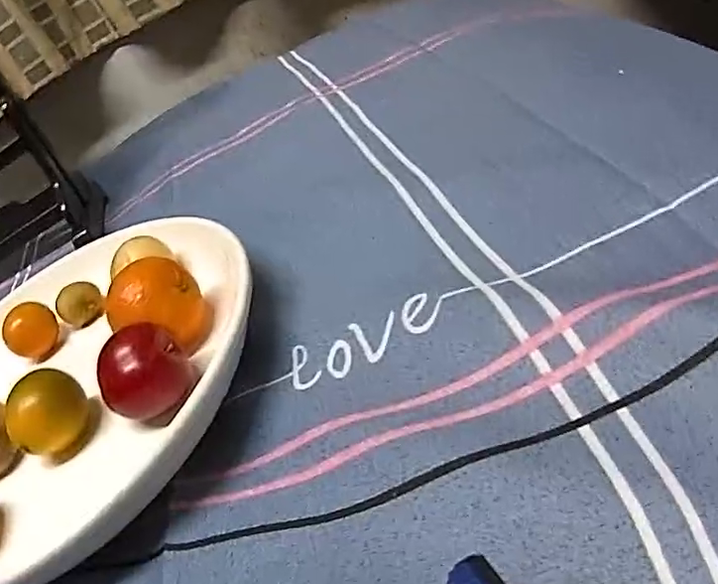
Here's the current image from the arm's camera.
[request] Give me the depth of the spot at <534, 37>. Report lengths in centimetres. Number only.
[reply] 40.4
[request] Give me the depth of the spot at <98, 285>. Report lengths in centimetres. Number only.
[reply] 34.7
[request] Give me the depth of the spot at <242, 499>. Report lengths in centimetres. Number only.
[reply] 19.7
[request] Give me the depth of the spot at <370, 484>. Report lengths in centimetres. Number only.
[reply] 18.4
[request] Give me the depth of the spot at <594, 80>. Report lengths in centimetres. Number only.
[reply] 32.8
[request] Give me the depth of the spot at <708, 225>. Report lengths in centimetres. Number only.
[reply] 20.5
